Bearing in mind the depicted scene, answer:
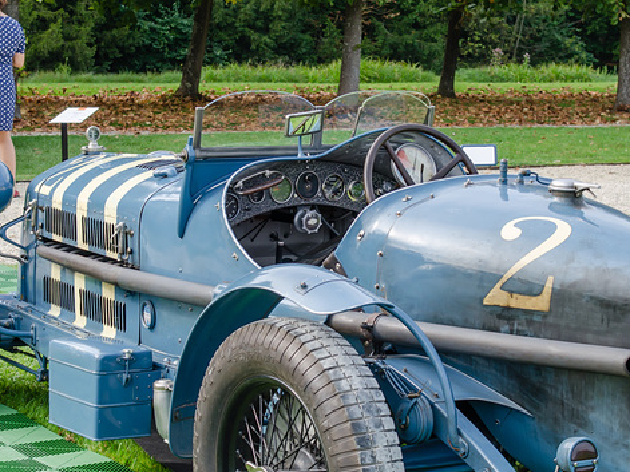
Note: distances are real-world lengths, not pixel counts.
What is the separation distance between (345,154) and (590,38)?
152 ft

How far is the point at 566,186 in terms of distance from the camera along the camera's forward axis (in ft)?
11.0

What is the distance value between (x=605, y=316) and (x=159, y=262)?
6.06 ft

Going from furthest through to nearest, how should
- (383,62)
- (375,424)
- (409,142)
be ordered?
(383,62)
(409,142)
(375,424)

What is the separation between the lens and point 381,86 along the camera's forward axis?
101ft

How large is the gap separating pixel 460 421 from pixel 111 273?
1813 millimetres

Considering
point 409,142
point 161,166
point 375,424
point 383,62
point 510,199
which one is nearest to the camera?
point 375,424

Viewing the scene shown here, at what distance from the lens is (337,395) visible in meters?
2.87

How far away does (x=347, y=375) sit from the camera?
2907 millimetres

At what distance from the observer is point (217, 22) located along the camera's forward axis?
43270 mm

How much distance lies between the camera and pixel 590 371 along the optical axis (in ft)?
9.75

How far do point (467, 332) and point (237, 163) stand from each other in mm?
1336

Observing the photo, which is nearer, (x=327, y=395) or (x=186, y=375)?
(x=327, y=395)

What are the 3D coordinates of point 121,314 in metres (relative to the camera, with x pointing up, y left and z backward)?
(-0.31, 0.76, -4.50)

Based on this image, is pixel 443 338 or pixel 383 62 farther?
pixel 383 62

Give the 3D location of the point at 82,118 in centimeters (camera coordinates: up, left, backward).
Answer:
(71, 139, -686)

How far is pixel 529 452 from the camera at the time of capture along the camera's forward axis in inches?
126

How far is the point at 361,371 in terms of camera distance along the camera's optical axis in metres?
2.94

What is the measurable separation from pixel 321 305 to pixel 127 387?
1.16m

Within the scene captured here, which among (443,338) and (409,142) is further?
(409,142)

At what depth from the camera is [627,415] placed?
9.79 feet

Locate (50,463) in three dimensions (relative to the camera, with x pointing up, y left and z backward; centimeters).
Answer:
(-87, 101, -440)

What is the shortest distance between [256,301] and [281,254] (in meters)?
0.87
